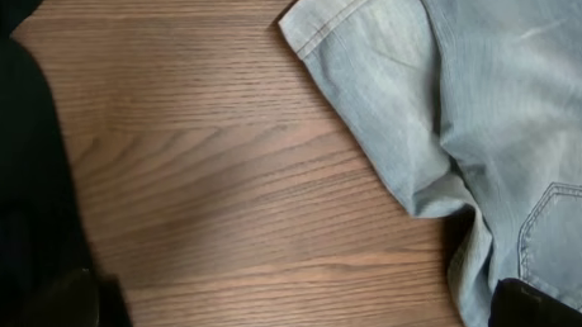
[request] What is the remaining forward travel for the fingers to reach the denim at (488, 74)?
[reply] ~31.0 cm
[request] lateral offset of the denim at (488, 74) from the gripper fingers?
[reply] right: 18.2 cm
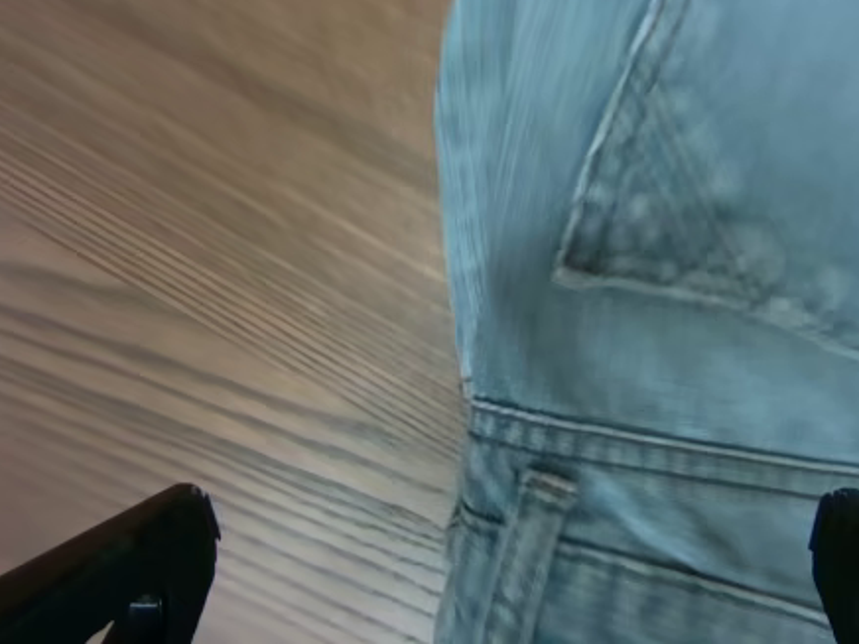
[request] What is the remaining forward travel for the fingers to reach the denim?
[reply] ~13.4 cm
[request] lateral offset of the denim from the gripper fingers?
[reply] right: 8.8 cm
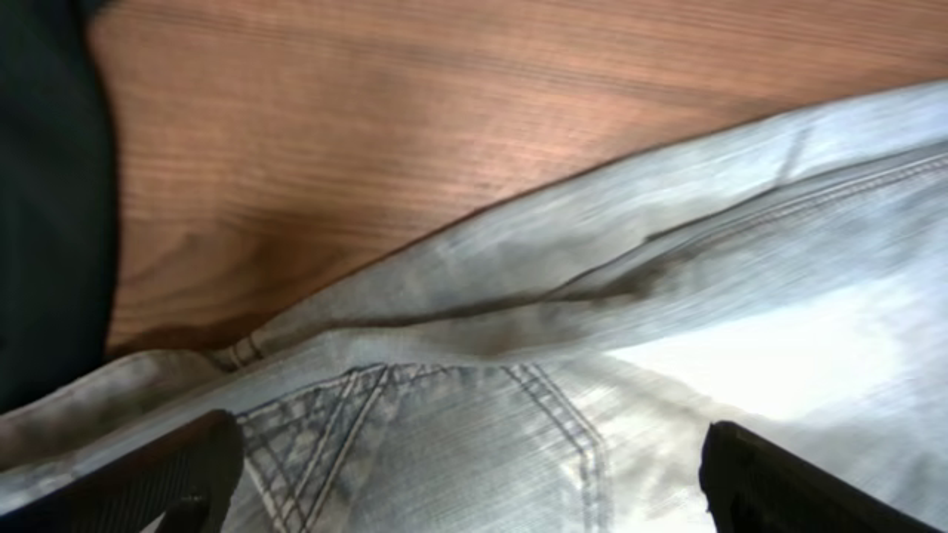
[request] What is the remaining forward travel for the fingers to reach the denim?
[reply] ~10.4 cm
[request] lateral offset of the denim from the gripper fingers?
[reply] right: 0.4 cm
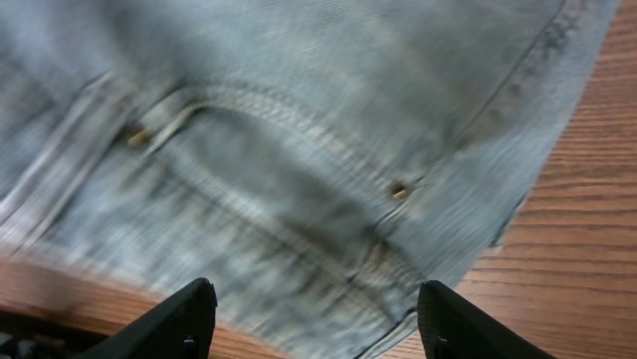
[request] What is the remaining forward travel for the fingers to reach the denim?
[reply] ~11.2 cm
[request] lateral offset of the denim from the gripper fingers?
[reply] right: 2.1 cm
